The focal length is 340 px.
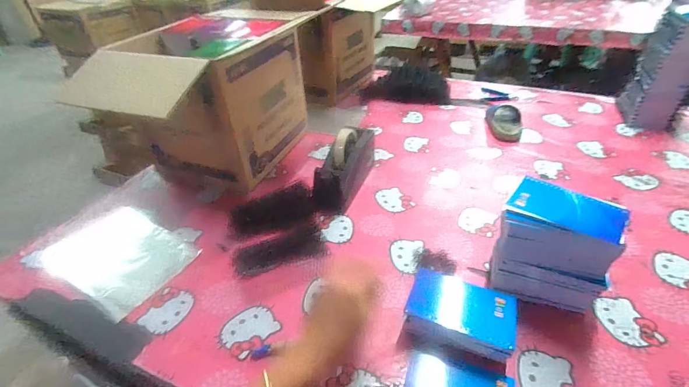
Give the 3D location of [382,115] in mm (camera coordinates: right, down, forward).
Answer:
(117, -243, 1064)

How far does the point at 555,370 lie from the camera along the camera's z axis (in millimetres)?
450

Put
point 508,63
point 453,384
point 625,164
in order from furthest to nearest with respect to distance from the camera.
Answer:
point 508,63 → point 625,164 → point 453,384

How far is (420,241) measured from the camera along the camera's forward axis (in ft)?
2.098

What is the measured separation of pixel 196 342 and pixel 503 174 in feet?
2.308

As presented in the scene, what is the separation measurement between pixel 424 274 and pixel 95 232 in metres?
0.676

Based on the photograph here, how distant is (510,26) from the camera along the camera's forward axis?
6.175ft

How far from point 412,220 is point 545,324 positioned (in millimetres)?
282

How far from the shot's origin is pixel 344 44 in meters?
1.062

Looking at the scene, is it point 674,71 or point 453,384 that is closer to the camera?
point 453,384

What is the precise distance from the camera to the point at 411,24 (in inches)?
82.74

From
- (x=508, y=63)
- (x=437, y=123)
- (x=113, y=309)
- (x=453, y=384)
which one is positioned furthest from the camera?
(x=508, y=63)

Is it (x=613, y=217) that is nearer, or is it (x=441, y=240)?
(x=613, y=217)

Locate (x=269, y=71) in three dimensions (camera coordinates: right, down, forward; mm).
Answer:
(-167, -269, 759)

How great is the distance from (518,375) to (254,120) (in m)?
0.647

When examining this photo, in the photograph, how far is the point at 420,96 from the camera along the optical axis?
116.0 cm

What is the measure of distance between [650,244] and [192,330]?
788 mm

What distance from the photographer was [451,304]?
47.8 centimetres

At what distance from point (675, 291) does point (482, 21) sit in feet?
6.198

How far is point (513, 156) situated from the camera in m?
0.852

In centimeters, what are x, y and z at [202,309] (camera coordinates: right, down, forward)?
(-22.6, 18.4, 54.7)

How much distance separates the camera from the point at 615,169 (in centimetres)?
79.8

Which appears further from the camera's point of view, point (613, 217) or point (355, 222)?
point (355, 222)
